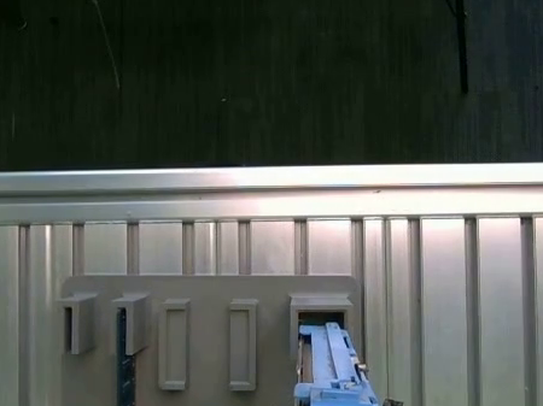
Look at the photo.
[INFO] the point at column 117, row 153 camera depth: 1.151 meters
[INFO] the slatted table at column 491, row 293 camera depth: 0.320 meters
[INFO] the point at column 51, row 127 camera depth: 1.169 meters
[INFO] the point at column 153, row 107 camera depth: 1.149 meters
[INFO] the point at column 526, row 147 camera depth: 1.055 meters
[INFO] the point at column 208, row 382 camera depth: 0.317 meters
